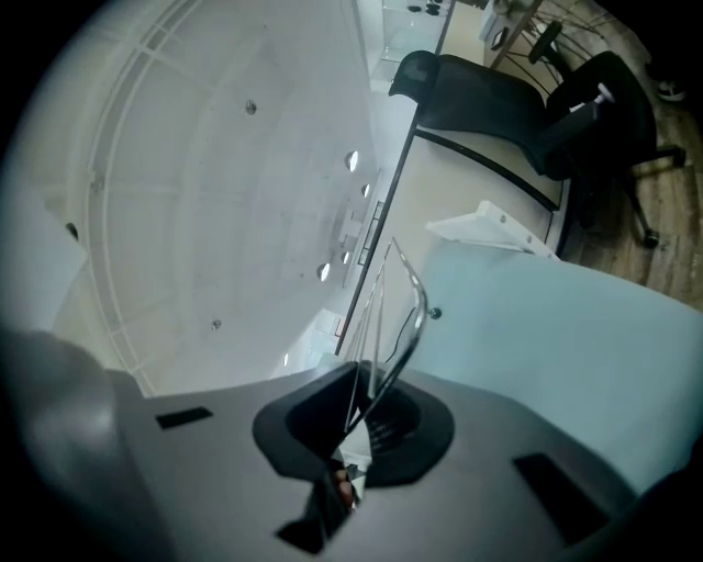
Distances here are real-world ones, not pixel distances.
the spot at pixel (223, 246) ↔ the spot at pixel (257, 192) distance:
1.3 m
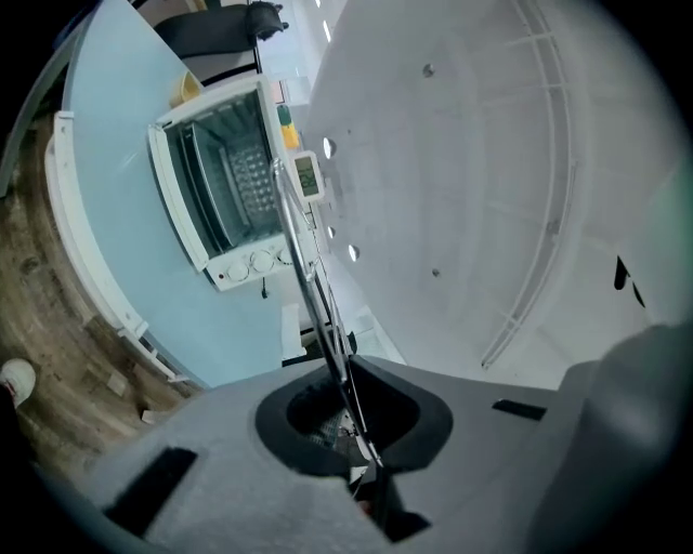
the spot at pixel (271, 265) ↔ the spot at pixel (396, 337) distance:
3.8 m
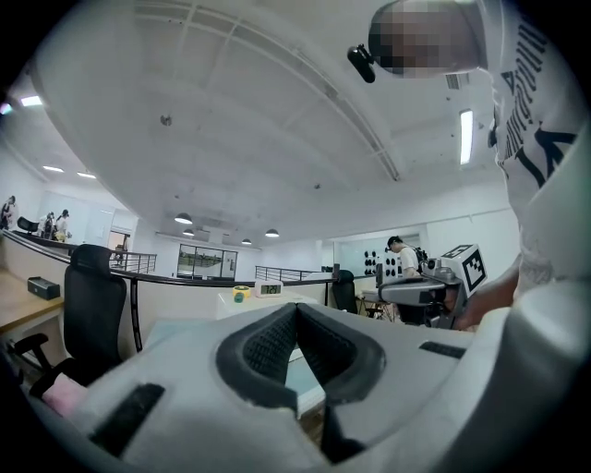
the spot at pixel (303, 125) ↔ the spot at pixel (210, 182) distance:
3.3 m
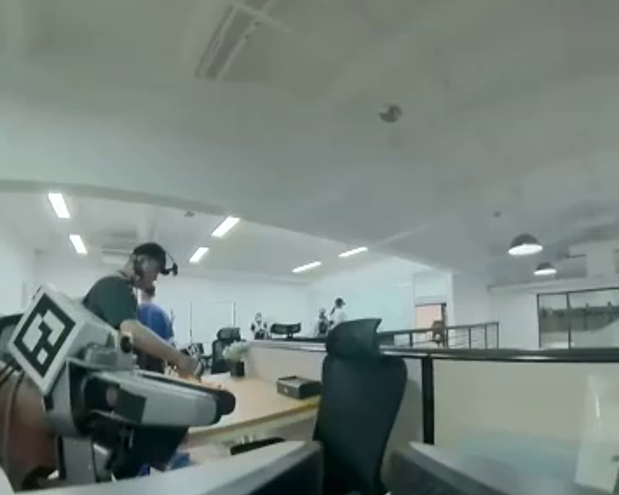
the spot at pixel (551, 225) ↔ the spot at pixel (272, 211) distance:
5.4 m
